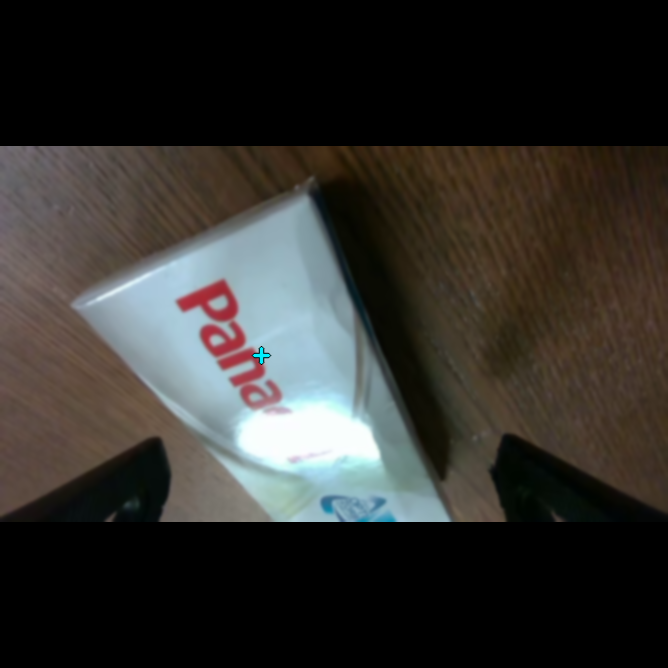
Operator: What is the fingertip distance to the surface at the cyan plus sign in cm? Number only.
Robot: 4.3
